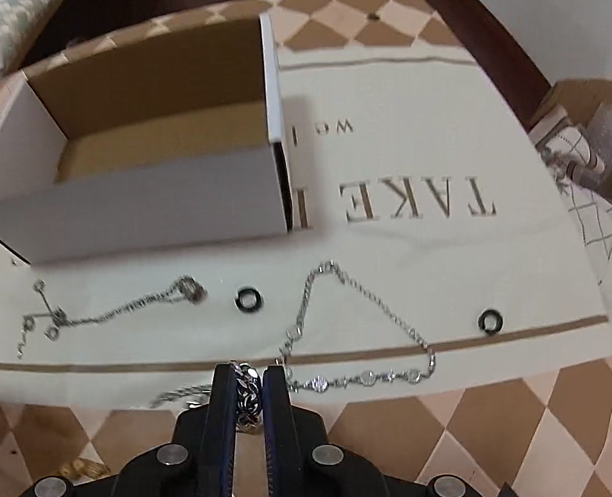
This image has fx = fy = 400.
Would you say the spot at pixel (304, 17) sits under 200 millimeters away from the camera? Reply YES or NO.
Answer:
NO
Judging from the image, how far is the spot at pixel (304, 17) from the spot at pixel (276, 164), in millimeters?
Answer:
245 millimeters
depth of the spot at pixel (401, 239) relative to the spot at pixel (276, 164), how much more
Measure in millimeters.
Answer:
47 millimeters
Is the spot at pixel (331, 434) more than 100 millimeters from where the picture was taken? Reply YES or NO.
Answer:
YES
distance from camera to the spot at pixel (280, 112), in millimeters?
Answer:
170 millimeters
